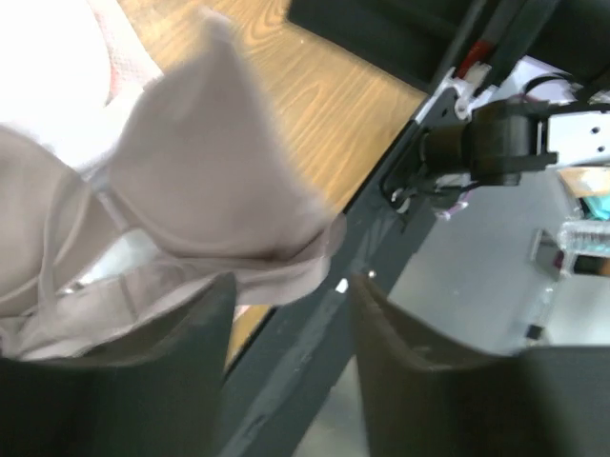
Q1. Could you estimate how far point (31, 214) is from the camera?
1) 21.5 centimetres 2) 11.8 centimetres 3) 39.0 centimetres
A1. 1) 21.5 centimetres

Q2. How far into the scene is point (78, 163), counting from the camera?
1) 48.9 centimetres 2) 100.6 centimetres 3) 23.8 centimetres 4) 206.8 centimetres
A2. 3) 23.8 centimetres

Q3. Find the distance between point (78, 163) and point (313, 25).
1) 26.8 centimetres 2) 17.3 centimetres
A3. 2) 17.3 centimetres

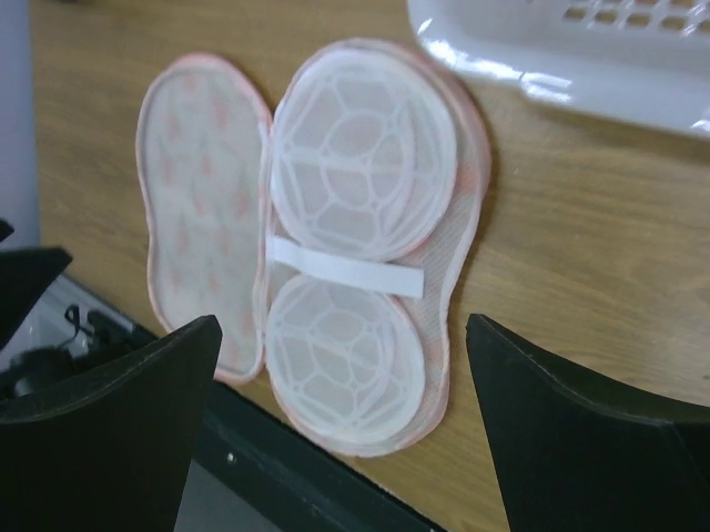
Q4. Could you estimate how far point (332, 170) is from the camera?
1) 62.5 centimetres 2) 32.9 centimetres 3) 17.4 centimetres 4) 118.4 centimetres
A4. 2) 32.9 centimetres

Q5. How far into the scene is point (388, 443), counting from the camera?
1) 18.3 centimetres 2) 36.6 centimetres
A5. 2) 36.6 centimetres

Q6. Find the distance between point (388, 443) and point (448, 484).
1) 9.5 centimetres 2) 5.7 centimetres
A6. 2) 5.7 centimetres

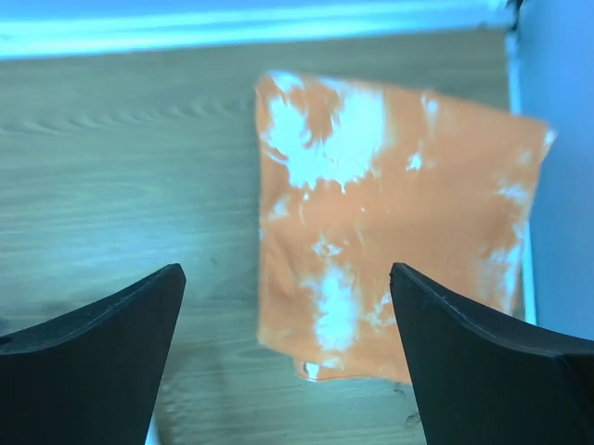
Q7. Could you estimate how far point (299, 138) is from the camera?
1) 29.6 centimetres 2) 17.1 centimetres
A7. 1) 29.6 centimetres

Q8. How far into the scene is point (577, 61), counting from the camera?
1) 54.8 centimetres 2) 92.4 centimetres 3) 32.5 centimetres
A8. 3) 32.5 centimetres

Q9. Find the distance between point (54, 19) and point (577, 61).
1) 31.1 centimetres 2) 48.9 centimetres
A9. 2) 48.9 centimetres

